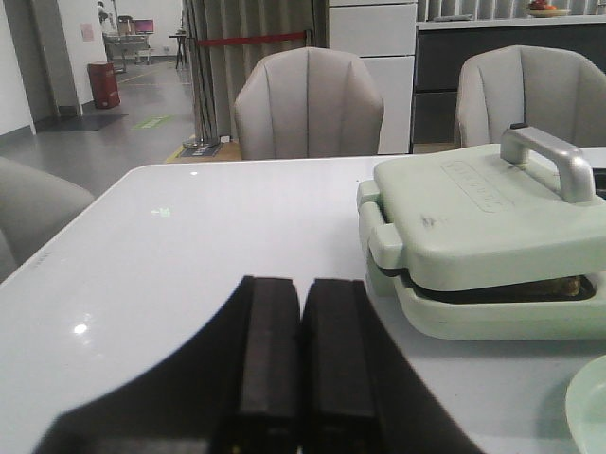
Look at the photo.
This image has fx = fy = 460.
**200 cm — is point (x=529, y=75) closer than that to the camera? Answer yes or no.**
Yes

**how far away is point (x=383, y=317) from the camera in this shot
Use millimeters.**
The camera is 433 mm from point (x=383, y=317).

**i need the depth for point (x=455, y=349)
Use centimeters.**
I'd say 38.8 cm.

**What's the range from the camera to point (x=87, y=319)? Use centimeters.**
45.4 cm, roughly.

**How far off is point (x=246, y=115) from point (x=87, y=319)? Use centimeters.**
It's about 112.7 cm.

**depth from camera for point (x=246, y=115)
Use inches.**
About 59.3 in.

